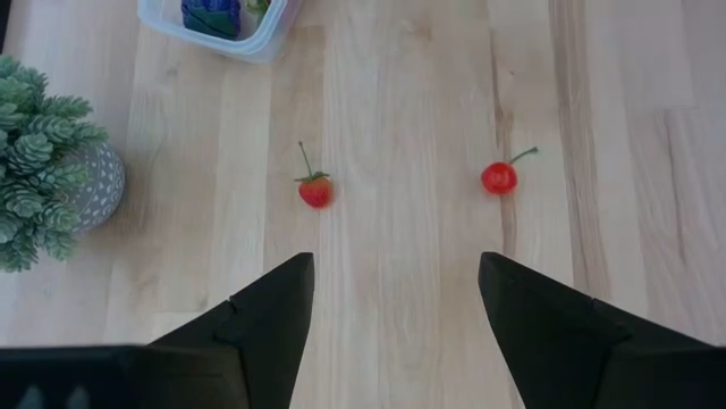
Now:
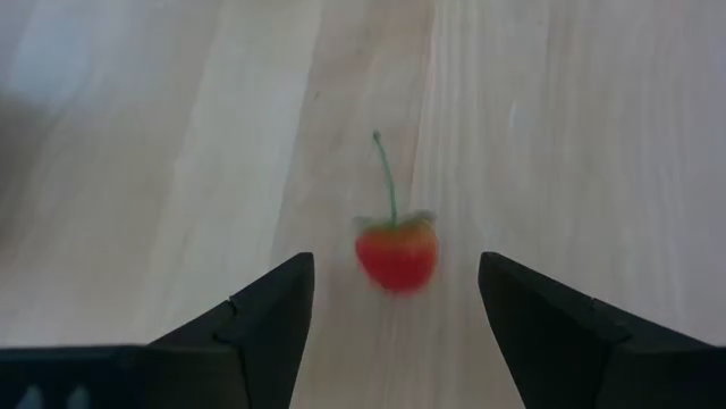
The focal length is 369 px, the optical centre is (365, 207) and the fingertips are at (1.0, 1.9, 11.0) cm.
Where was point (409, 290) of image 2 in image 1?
[322, 207]
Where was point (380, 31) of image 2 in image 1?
[300, 88]
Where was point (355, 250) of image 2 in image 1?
[296, 194]
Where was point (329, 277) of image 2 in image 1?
[290, 209]
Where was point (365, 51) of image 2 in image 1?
[294, 100]
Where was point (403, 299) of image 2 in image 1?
[322, 211]
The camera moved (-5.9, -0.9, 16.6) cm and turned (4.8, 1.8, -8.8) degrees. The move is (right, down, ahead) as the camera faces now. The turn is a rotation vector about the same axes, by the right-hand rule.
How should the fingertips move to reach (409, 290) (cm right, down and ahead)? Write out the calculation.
Same point in image 1: (322, 207)
Lens distortion: small
With the camera's turn undone = (322, 207) rotated by (-4.8, -1.8, 8.8) degrees = (308, 230)
Parallax in x = 308 - 409 = -101 px
Pixels from centre = 308 - 365 = -57 px
Depth = (focal length × move right - pixels from centre × move ahead) / parallax = (369 × (-5.9) - (-57) × 16.6) / (-101) = (-2177.1 - (-946.2)) / (-101) = -1230.9 / (-101) = 12.2 cm
Right of the camera = (x - centre x) × depth / focal length = (409 - 365) × 12.2 / 369 = 1.5 cm
Down from the camera = (y - centre y) × depth / focal length = (290 - 207) × 12.2 / 369 = 2.7 cm
Offset = (right, down, depth) - fingertips = (1.5, 2.7, 12.2) - (1.0, 1.9, 11.0) = (0.5, 0.8, 1.2) cm
Between the fingers? maybe
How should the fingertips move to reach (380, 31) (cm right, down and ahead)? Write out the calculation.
Same point in image 1: (300, 88)
Lens distortion: small
With the camera's turn undone = (300, 88) rotated by (-4.8, -1.8, 8.8) degrees = (306, 112)
Parallax in y = 112 - 31 = 81 px
Pixels from centre = 112 - 207 = -95 px
Depth = (focal length × move down - pixels from centre × move ahead) / parallax = (369 × (-0.9) - (-95) × 16.6) / 81 = (-332.1 - (-1577)) / 81 = 1244.9 / 81 = 15.4 cm
Right of the camera = (x - centre x) × depth / focal length = (380 - 365) × 15.4 / 369 = 0.6 cm
Down from the camera = (y - centre y) × depth / focal length = (31 - 207) × 15.4 / 369 = -7.3 cm
Offset = (right, down, depth) - fingertips = (0.6, -7.3, 15.4) - (1.0, 1.9, 11.0) = (-0.4, -9.2, 4.4) cm
Between the fingers? no
